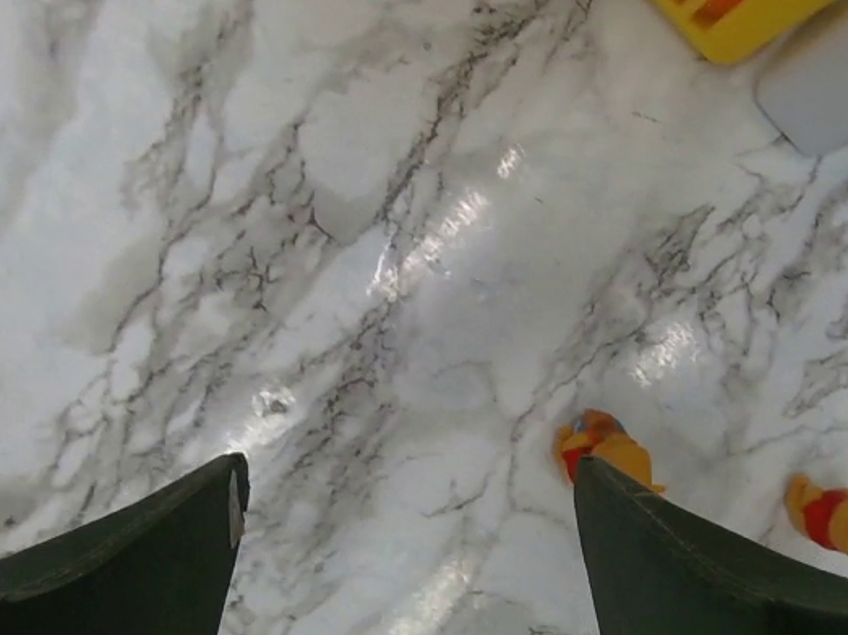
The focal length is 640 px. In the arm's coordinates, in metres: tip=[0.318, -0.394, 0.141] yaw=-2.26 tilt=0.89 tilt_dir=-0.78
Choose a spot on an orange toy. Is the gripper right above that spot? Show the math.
Orange toy: pixel (847, 520)
Spot straight below the gripper: (388, 437)
Offset right in the image ≈ 0.181 m
Offset up in the image ≈ -0.032 m
Image right, in the arm's axes = (cos(yaw), sin(yaw)) = (cos(-2.26), sin(-2.26)) = (-0.636, -0.772)
Image up, in the arm's axes = (-sin(yaw), cos(yaw)) = (0.772, -0.636)
Move = offset right × image right + offset up × image up = 0.181 × (-0.636, -0.772) + (-0.032) × (0.772, -0.636) = (-0.140, -0.119) m
Target = tip + move = (0.318, -0.394) + (-0.140, -0.119) = (0.178, -0.513) m
Distance to move = √((-0.140)² + (-0.119)²) = 0.184 m
Lined up (within 0.02 m)? 0.184 ≥ 0.02, so no
